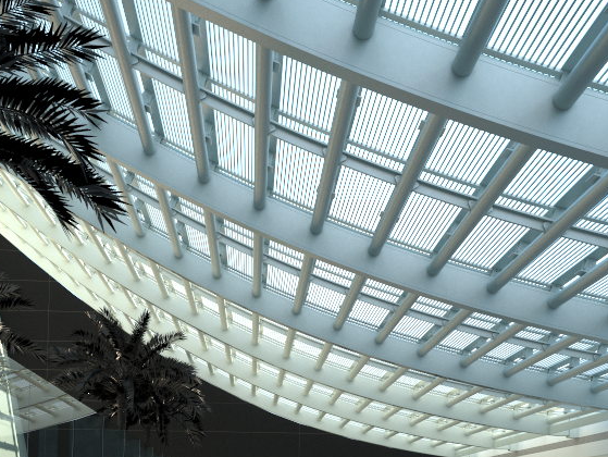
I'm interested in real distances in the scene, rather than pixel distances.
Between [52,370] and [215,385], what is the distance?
6.88m

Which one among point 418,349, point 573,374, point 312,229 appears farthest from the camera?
point 418,349

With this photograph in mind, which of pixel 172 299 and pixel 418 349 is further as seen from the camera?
pixel 172 299

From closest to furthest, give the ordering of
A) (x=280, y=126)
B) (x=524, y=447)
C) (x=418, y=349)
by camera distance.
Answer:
1. (x=280, y=126)
2. (x=418, y=349)
3. (x=524, y=447)

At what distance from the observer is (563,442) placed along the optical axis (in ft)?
90.9

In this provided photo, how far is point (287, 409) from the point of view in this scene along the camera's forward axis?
38.3 meters

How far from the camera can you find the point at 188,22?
10.6 metres

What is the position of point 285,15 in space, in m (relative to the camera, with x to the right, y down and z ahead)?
(-0.18, -1.87, 9.31)

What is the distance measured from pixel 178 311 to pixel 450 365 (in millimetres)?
9157

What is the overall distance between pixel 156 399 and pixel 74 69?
16.6 m

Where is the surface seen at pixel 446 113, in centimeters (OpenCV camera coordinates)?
(129, -100, 929)

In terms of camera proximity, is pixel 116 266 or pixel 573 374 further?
pixel 116 266

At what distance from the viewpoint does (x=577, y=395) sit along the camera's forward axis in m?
20.7

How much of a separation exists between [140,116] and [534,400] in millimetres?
14027

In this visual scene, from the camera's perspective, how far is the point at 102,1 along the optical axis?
436 inches

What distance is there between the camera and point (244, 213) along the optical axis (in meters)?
15.1

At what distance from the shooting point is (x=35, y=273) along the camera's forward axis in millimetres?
39905

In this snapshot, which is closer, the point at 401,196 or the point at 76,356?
the point at 401,196

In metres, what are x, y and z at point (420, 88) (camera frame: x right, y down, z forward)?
(1.04, -1.21, 9.18)

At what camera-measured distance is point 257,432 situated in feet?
126

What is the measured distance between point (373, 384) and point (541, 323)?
12.2 m

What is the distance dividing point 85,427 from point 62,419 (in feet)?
6.04

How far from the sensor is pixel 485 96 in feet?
30.2
